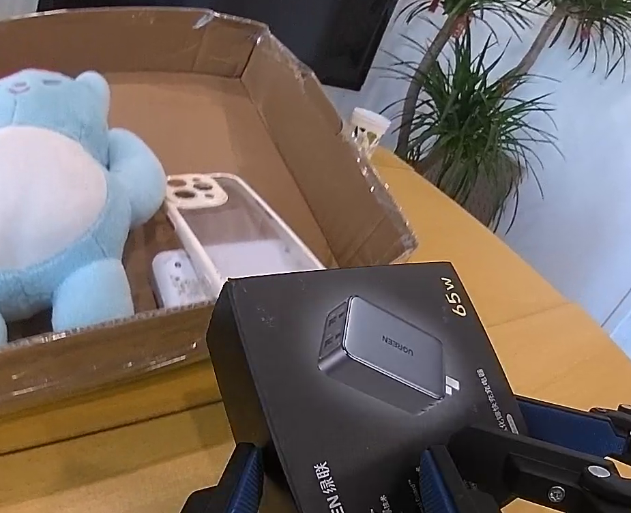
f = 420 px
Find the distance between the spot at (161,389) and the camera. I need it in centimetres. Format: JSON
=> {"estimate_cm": 22.3}
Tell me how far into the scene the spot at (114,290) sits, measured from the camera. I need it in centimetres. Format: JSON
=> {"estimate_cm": 19.2}
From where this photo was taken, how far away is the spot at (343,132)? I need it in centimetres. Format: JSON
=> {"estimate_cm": 32.5}
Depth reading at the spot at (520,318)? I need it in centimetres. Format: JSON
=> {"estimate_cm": 44.5}
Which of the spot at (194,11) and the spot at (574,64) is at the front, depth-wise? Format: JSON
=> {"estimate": "spot at (194,11)"}
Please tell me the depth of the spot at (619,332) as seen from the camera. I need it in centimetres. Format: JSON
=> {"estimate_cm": 142.5}
